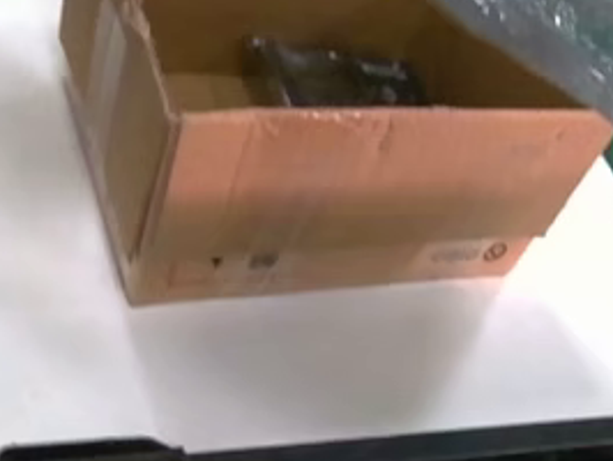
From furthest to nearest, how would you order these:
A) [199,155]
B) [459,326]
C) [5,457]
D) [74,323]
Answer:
[459,326] > [74,323] > [199,155] > [5,457]

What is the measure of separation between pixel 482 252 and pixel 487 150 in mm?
110

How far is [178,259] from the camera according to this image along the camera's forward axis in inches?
22.25

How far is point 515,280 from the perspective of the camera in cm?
71.7

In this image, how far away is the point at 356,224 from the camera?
0.600 metres

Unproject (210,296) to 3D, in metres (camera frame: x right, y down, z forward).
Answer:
(-0.065, 0.045, 0.605)

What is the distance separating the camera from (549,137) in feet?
1.966

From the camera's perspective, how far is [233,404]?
0.559 metres

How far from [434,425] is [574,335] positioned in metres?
0.163

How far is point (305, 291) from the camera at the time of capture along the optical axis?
637 millimetres

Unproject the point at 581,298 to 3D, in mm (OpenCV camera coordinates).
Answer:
(217, 55, 727)

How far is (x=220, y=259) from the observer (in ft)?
1.900

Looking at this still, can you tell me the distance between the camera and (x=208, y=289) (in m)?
0.600

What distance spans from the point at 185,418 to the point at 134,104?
0.625 ft

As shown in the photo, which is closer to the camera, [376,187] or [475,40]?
[376,187]

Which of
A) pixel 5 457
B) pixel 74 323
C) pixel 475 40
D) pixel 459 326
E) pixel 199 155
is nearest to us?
pixel 5 457

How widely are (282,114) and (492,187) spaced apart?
0.178m

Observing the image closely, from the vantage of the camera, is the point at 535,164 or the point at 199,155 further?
the point at 535,164

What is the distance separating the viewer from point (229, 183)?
20.90 inches

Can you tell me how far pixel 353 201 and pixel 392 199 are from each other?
0.028 meters

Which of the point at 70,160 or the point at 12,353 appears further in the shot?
the point at 70,160

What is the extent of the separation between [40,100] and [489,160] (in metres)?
0.347

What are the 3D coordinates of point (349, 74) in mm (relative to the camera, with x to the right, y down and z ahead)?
(34, -127, 777)
